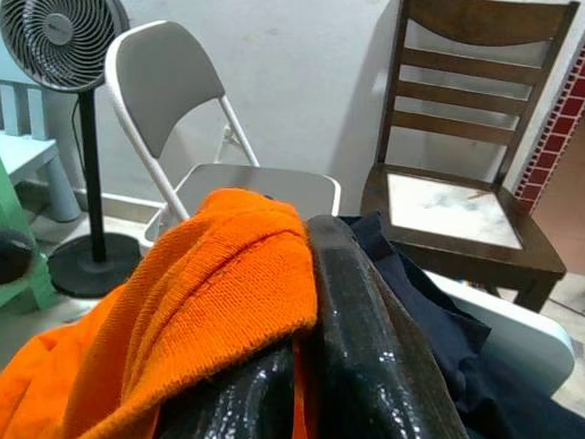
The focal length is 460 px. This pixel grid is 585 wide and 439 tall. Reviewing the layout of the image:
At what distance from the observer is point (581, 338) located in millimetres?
1372

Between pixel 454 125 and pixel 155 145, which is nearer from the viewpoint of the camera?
pixel 155 145

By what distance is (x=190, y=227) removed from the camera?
2.98 inches

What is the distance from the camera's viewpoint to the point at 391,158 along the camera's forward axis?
132.3 cm

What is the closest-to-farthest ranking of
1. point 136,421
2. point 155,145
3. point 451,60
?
point 136,421, point 155,145, point 451,60

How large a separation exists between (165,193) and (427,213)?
579 mm

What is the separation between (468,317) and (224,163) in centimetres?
84.3

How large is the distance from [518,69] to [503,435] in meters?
0.999

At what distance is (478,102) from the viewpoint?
46.36 inches

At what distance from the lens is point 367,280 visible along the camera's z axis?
70 millimetres

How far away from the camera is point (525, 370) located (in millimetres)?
471

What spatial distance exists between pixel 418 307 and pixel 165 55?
0.728 metres

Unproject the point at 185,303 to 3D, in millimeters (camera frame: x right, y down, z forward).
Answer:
(-15, 11, 63)

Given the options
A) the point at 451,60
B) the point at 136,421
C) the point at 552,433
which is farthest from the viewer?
the point at 451,60

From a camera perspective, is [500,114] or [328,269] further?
[500,114]

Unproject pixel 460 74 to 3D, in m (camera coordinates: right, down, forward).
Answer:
(0.426, -0.368, 1.199)

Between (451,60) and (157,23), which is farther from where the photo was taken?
(451,60)

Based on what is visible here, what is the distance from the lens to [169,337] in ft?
0.199

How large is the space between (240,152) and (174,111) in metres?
0.332

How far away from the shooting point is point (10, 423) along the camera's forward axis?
18.4cm

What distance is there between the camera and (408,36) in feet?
3.858

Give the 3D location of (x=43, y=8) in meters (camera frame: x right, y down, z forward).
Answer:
(-0.519, -0.440, 0.954)
